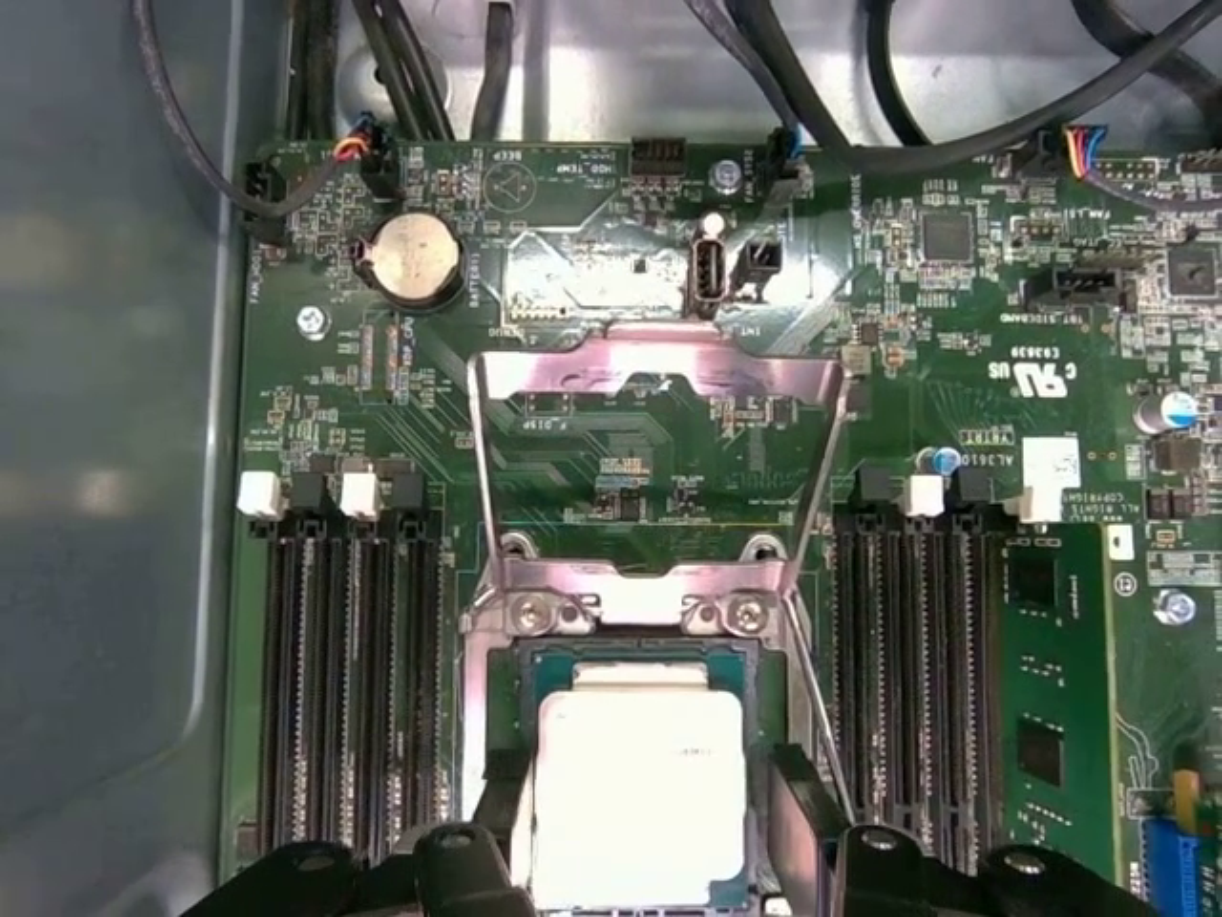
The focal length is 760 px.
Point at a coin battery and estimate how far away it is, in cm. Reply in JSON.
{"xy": [415, 258], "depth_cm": 16.8}
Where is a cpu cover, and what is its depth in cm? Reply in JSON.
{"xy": [653, 356], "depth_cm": 17.1}
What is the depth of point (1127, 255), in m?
0.17
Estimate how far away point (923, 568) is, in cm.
16.5
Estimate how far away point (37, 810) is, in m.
0.11
